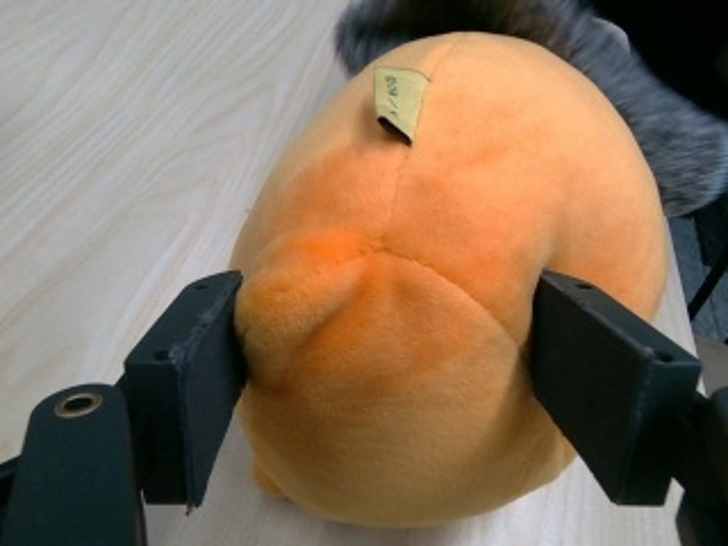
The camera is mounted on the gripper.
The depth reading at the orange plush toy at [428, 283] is 77 mm.
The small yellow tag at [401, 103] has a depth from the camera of 83 mm.
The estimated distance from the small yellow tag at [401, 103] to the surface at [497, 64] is 33 mm.
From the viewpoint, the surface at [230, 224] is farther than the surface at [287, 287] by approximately 148 mm.
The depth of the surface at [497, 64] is 103 mm.
